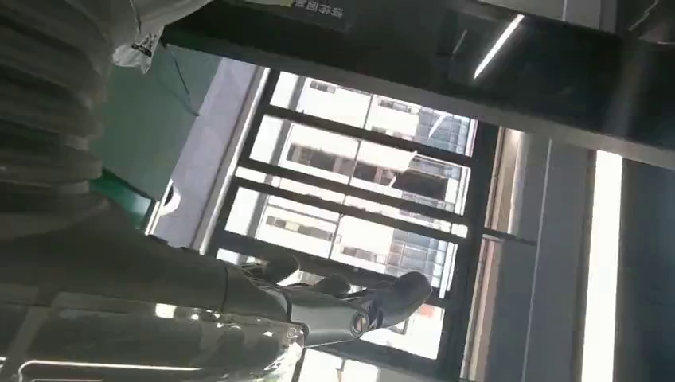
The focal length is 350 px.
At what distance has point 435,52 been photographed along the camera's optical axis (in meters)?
0.400

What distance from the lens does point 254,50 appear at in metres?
0.418

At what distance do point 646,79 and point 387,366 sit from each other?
2907mm

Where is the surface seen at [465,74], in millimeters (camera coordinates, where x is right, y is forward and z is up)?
(148, 398, 138)

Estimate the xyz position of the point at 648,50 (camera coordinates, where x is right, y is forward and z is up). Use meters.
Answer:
(0.354, 0.389, 0.163)

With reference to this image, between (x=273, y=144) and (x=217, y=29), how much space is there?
3.075 meters

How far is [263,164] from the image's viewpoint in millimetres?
3393

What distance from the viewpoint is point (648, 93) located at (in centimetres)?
38.6

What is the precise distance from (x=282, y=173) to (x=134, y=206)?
2614 millimetres

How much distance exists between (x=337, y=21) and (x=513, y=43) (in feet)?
0.678

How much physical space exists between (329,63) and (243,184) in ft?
10.098

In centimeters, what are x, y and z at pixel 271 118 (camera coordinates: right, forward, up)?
(-67.4, 350.8, 76.8)

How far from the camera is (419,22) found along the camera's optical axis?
0.402 metres

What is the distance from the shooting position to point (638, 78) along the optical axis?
0.388m

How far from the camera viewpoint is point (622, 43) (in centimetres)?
39.2

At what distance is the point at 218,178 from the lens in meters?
3.136

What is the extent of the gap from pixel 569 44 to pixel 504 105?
10.4 cm

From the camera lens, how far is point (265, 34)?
16.23 inches
